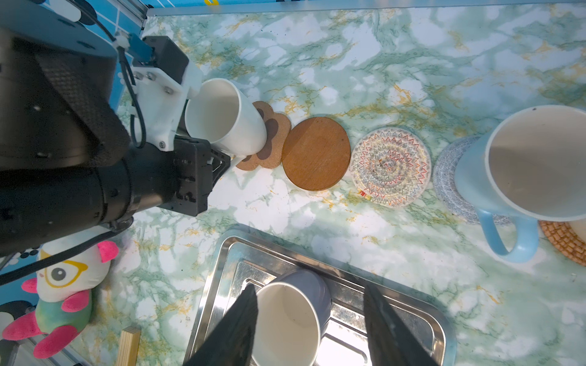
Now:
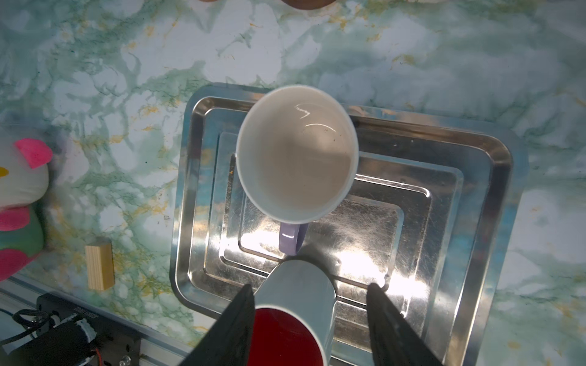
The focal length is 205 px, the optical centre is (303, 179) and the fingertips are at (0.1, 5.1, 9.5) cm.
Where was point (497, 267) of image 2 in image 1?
out of view
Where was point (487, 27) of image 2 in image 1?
[426, 230]
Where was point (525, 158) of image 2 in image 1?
[455, 338]
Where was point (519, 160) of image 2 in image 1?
[450, 339]
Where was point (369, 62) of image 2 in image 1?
[347, 235]
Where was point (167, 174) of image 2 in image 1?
[195, 283]
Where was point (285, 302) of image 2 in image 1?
out of view
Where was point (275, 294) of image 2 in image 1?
out of view
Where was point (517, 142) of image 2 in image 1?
[448, 323]
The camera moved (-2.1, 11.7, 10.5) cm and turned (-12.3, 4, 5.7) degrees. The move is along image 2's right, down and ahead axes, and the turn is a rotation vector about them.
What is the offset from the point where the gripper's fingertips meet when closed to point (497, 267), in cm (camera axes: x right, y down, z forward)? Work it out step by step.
Same point in image 1: out of view, so can't triangulate
Estimated depth ≈ 18.7 cm
Right of the camera ≈ 17.7 cm
Down from the camera ≈ 7.6 cm
From the fingertips = (right, down, depth) - fingertips = (17.7, 7.6, 18.7) - (0.1, 5.1, 9.5) = (17.6, 2.5, 9.2) cm
Between the fingers? no
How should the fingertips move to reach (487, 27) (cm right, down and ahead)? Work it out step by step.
Same point in image 1: (426, 230)
Lens distortion: small, but non-square pixels can throw off triangulation
Estimated depth ≈ 18.7 cm
Right of the camera ≈ 16.8 cm
Down from the camera ≈ -13.0 cm
From the fingertips = (right, down, depth) - fingertips = (16.8, -13.0, 18.7) - (0.1, 5.1, 9.5) = (16.7, -18.1, 9.2) cm
Between the fingers? no
